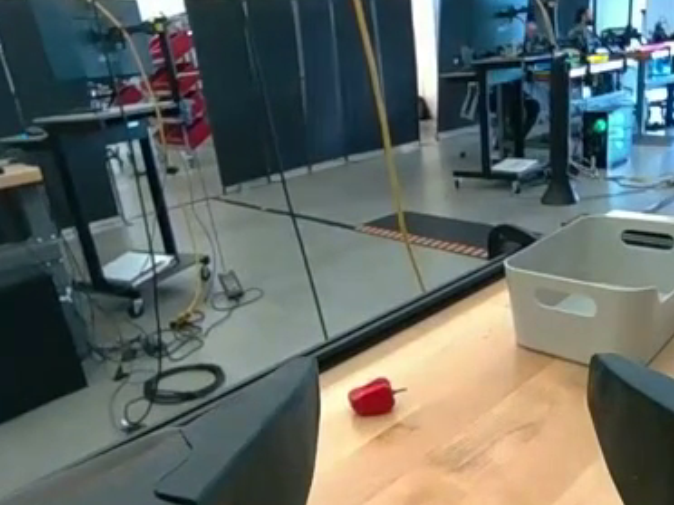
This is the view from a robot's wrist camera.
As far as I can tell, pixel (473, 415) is 46 cm from the camera.
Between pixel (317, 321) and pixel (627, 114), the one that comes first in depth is pixel (317, 321).
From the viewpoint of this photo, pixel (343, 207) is 484 cm away.
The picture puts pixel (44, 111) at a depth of 374 cm.
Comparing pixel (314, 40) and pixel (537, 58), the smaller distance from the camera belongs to pixel (537, 58).
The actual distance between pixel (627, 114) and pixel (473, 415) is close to 508 cm.
